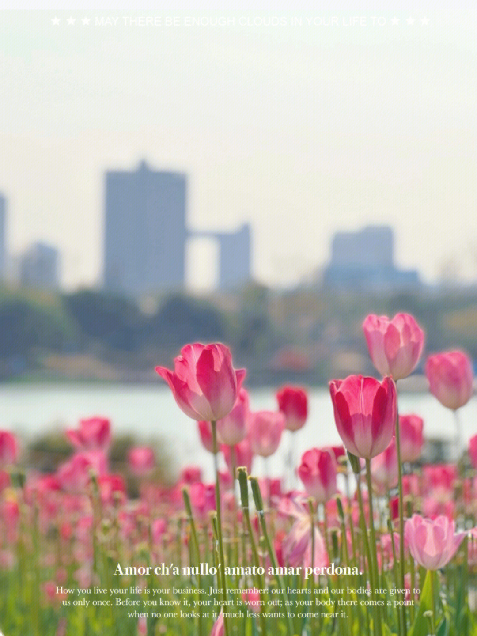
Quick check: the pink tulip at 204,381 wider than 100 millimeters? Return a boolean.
False
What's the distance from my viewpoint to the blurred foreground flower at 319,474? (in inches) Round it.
About 45 inches.
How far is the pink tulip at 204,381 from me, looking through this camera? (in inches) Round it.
Looks like 39 inches.
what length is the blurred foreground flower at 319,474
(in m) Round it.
0.05 meters, roughly.
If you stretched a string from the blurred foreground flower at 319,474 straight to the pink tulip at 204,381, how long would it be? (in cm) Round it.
The distance is about 22 centimeters.
